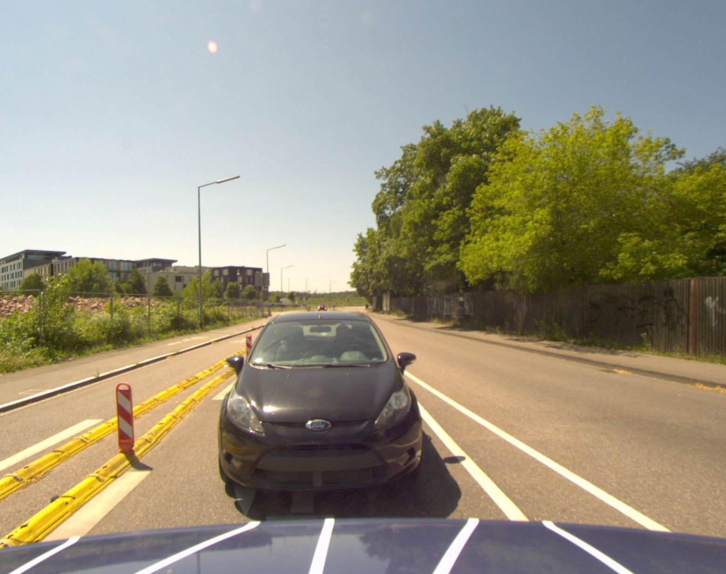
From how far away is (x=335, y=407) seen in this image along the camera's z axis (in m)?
3.28

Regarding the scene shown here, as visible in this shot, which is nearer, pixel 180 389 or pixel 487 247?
pixel 180 389

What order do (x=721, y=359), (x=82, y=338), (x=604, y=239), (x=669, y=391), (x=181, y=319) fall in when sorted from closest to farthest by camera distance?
(x=669, y=391) → (x=721, y=359) → (x=82, y=338) → (x=604, y=239) → (x=181, y=319)

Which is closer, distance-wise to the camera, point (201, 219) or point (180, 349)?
point (180, 349)

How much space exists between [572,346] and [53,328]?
1656 cm

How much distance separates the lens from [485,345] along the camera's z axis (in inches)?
686

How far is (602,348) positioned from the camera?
14077 millimetres

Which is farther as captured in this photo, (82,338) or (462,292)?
(462,292)

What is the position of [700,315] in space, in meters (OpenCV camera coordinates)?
(8.38, 0.76, 11.37)

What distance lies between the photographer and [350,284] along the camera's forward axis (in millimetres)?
67331

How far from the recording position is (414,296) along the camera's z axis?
141ft

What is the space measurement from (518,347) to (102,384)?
42.3 ft

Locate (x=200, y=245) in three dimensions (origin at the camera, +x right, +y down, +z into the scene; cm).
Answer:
(-943, -237, 2378)

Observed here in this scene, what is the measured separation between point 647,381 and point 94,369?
1326cm

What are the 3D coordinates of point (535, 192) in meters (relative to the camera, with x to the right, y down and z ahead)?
(5.77, -3.19, 15.21)

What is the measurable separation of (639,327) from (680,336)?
4.50ft

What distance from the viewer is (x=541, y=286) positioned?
17369mm

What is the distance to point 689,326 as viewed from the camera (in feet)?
38.4

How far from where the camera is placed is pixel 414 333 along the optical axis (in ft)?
78.2

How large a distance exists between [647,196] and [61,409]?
16.4 m

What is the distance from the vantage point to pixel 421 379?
9.21 metres

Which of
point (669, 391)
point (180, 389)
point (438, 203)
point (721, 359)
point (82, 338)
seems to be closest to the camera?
point (180, 389)

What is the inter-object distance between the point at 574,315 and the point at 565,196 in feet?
14.0
